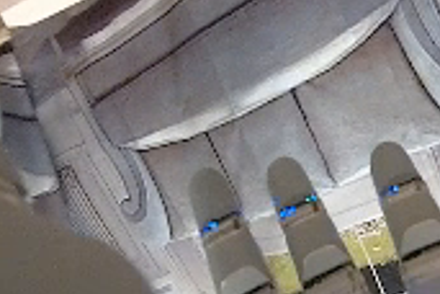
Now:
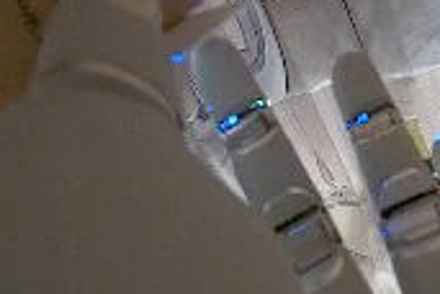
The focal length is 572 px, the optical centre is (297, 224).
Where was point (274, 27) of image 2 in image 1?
[153, 177]
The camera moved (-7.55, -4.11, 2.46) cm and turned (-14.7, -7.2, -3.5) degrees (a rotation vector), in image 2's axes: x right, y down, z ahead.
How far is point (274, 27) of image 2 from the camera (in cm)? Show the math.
In image 1: (153, 177)
Lens distortion: small, but non-square pixels can throw off triangulation
Estimated depth ≈ 95.9 cm
